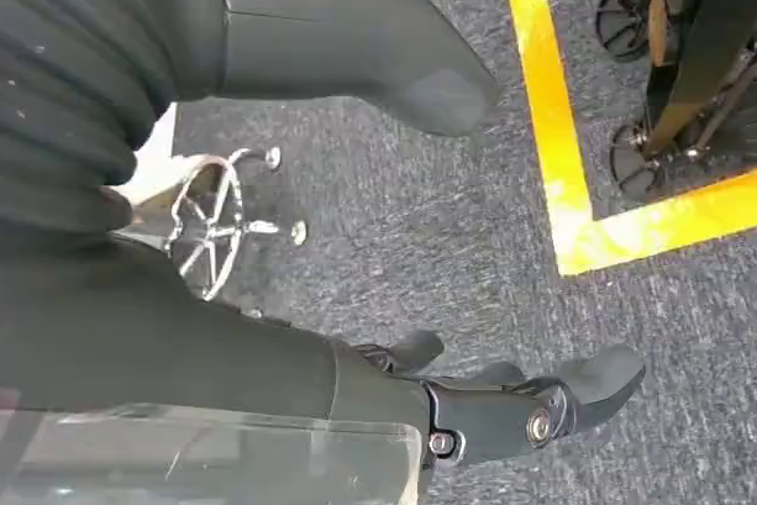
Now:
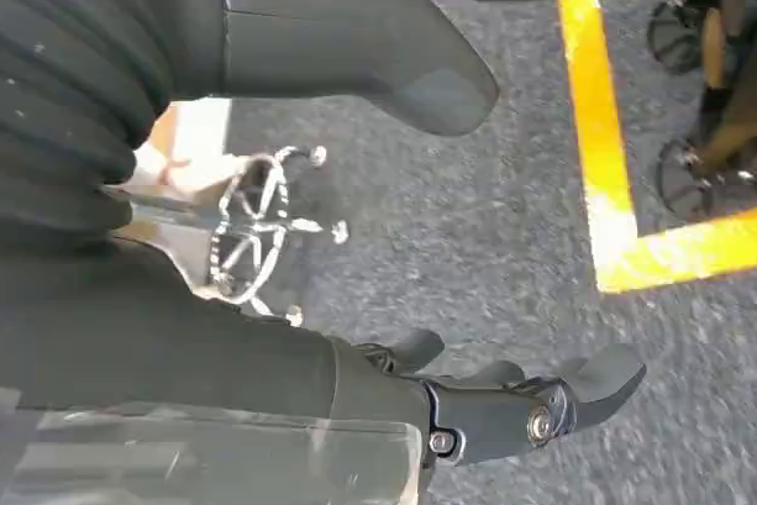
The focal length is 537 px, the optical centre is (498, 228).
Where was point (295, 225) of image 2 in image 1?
[252, 227]
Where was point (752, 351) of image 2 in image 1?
[707, 321]
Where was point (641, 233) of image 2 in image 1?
[597, 216]
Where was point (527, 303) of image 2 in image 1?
[491, 290]
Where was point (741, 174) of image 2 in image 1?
[688, 153]
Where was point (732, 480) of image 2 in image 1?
[694, 445]
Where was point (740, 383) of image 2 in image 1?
[697, 352]
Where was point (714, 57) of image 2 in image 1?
[658, 36]
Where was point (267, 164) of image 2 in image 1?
[220, 168]
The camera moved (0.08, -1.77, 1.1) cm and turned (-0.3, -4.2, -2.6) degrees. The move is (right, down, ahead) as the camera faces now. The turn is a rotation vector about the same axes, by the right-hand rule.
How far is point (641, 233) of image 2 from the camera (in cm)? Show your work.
In image 1: (597, 216)
Lens distortion: small
With the camera's turn undone = (597, 216) rotated by (0.3, 4.2, 2.6) degrees = (639, 218)
Disparity in y = 218 − 233 = -15 px
Pixels from centre = 218 − 228 = -10 px
Depth = (focal length × move down − pixels from centre × move ahead) ÷ disparity = (537 × (-1.77) − (-10) × 1.1) ÷ (-15) = (-950.49 − (-11)) ÷ (-15) = -939.49 ÷ (-15) = 62.6 cm
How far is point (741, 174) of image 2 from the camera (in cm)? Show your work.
In image 1: (688, 153)
Lens distortion: small
With the camera's turn undone = (688, 153) rotated by (0.3, 4.2, 2.6) degrees = (737, 158)
Disparity in y = 158 − 174 = -16 px
Pixels from centre = 158 − 228 = -70 px
Depth = (focal length × move down − pixels from centre × move ahead) ÷ disparity = (537 × (-1.77) − (-70) × 1.1) ÷ (-16) = (-950.49 − (-77)) ÷ (-16) = -873.49 ÷ (-16) = 54.6 cm
